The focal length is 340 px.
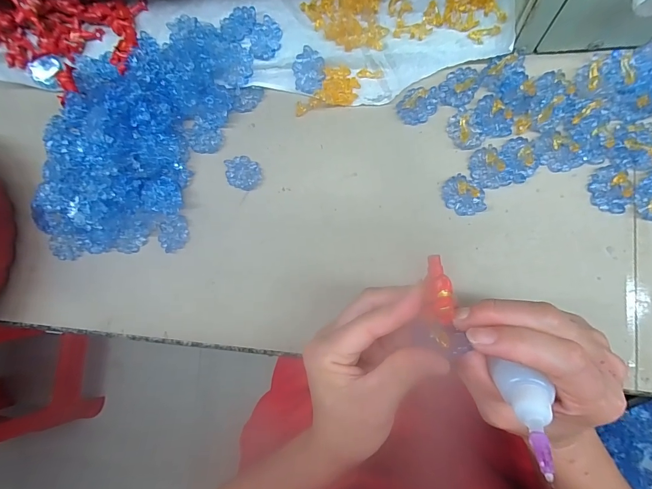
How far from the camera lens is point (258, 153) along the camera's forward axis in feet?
1.105

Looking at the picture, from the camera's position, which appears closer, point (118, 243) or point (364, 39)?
point (364, 39)

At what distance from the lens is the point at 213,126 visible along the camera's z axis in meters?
0.338

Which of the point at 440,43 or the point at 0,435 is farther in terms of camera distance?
the point at 0,435

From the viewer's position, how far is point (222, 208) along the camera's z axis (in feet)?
1.096

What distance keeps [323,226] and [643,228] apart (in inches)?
10.25

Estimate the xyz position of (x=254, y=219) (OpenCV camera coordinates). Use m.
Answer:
(-0.069, -0.025, 0.331)

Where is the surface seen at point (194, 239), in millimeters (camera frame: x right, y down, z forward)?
(-130, -4, 340)

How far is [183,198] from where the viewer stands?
0.336m

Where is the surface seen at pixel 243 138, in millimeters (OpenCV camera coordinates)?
(-81, -104, 341)

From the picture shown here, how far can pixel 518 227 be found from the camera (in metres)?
0.291

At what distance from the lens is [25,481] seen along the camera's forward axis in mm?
1240

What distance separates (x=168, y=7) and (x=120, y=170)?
0.563 feet

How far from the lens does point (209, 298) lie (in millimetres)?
333

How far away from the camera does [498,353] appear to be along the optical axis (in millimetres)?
166

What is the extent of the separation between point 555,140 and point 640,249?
110 mm

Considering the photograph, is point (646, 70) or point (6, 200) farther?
point (6, 200)

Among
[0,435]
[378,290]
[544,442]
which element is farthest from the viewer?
[0,435]

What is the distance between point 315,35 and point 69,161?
0.264 metres

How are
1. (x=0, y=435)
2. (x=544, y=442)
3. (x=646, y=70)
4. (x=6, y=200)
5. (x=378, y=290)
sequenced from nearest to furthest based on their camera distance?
(x=544, y=442)
(x=378, y=290)
(x=646, y=70)
(x=6, y=200)
(x=0, y=435)

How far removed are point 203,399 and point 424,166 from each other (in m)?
1.158

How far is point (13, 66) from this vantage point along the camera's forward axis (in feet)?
1.167

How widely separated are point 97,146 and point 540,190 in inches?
15.92
